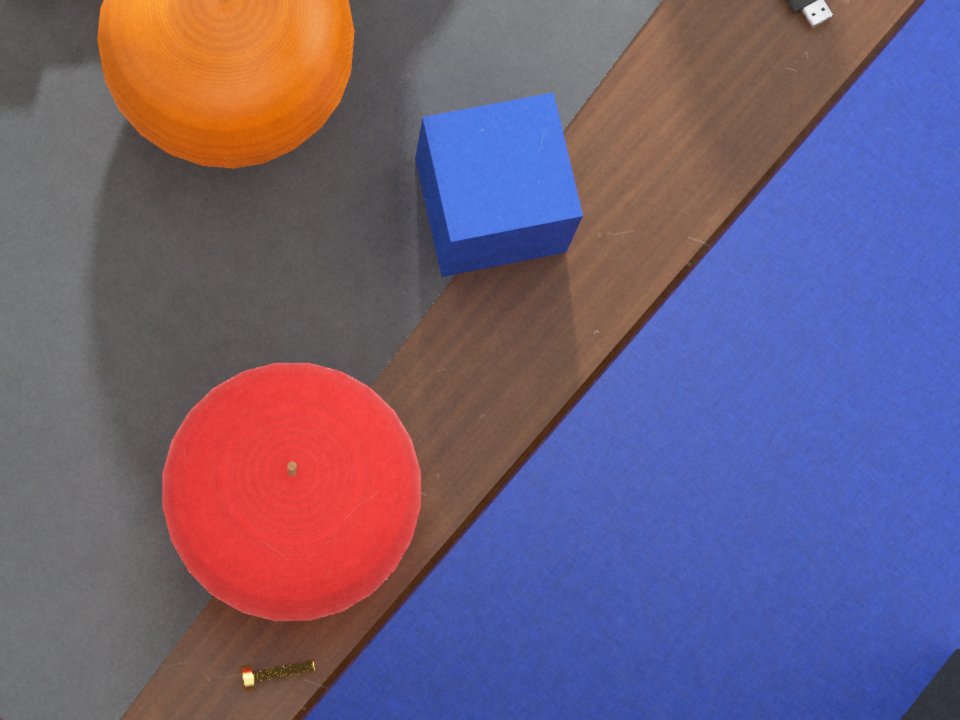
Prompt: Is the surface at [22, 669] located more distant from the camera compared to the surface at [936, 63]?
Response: No.

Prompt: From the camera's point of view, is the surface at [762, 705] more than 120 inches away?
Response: No.

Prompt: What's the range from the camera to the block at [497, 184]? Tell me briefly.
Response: Looks like 26.6 inches.

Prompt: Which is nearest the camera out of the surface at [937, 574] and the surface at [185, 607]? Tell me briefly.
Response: The surface at [185, 607] is closer to the camera.

